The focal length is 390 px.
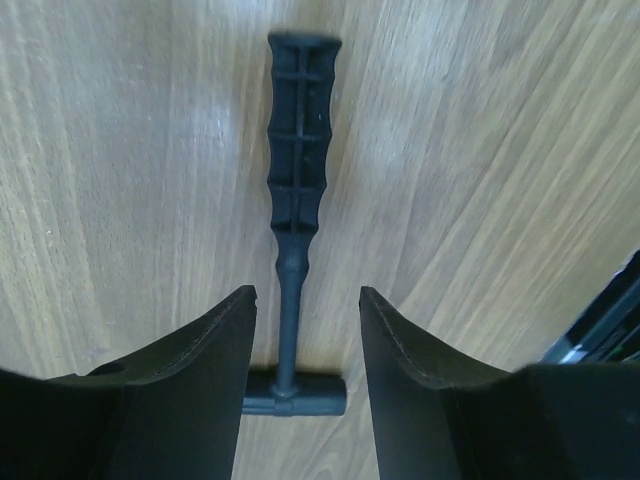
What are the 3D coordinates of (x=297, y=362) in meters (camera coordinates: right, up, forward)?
(-0.015, -0.070, 0.233)

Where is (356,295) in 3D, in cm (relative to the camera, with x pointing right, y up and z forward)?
(1.7, -2.6, 20.2)

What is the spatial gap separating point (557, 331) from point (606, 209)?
0.270 ft

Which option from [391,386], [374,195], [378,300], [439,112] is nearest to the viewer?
[391,386]

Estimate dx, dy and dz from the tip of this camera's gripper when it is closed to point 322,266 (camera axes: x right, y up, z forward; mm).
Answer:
(6, 8, 41)

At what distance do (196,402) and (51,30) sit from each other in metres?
0.130

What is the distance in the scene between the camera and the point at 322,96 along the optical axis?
0.134 m

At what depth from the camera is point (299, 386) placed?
0.737 ft

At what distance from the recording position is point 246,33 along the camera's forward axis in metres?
0.130

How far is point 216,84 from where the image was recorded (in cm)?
13.9

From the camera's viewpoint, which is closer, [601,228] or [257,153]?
[257,153]

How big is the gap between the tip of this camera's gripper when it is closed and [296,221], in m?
0.030

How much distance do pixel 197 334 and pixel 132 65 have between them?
100mm

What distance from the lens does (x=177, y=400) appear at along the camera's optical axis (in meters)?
0.069

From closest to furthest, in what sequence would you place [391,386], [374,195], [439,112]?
[391,386] → [439,112] → [374,195]

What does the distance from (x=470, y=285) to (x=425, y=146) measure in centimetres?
8.3

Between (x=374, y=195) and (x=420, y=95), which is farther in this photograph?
(x=374, y=195)

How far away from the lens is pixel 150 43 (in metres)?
0.131

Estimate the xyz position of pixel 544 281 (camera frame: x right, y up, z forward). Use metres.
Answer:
(0.114, -0.019, 0.200)

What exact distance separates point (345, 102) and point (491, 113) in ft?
0.184

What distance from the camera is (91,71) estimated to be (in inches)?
5.32

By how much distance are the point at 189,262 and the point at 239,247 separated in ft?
0.086

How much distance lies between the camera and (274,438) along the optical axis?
0.285 meters

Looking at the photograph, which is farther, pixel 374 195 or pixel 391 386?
pixel 374 195

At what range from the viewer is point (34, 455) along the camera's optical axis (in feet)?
0.133

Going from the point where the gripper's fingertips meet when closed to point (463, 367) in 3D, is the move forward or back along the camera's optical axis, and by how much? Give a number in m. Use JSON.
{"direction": "back", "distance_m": 0.076}

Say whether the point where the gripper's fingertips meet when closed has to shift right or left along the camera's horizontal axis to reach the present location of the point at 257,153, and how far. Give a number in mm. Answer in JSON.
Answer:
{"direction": "left", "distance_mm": 19}
